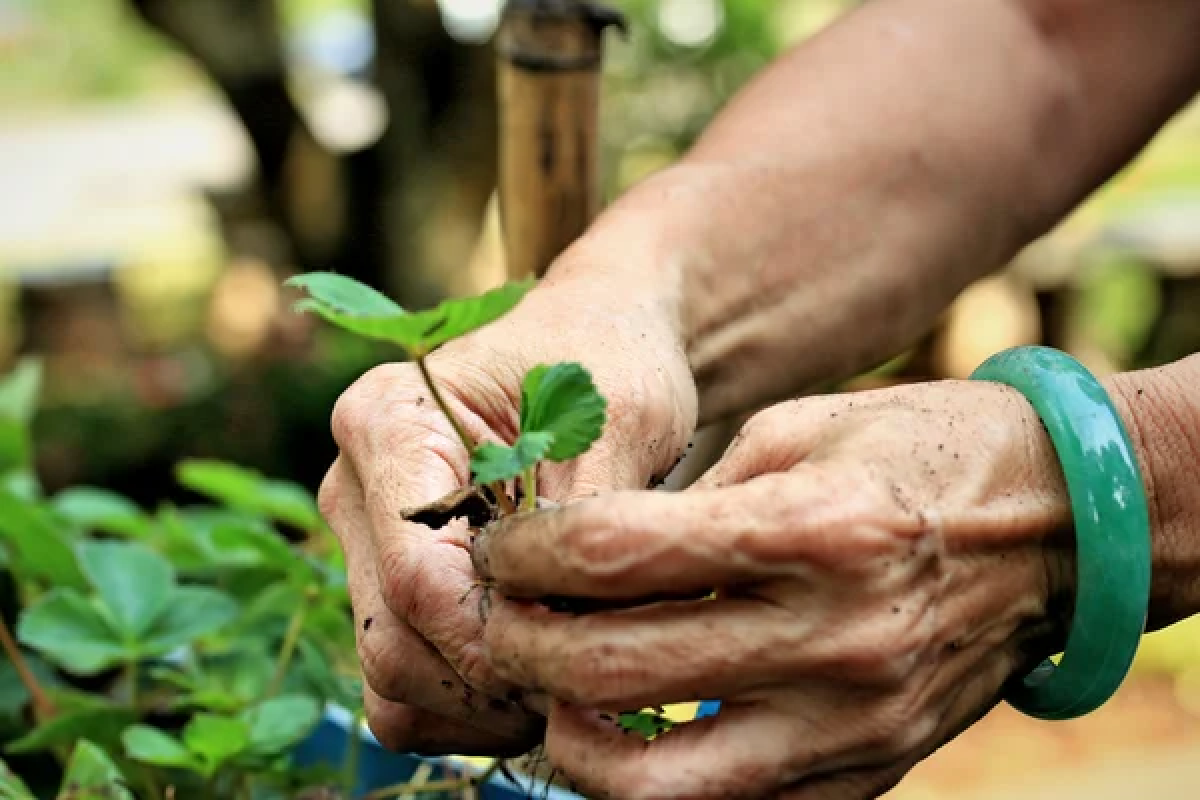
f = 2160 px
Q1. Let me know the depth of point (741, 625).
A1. around 0.420 m

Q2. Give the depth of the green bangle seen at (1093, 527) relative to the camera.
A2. around 0.437 m

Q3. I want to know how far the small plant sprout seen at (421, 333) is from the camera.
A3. around 0.405 m

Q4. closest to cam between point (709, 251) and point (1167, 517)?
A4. point (1167, 517)

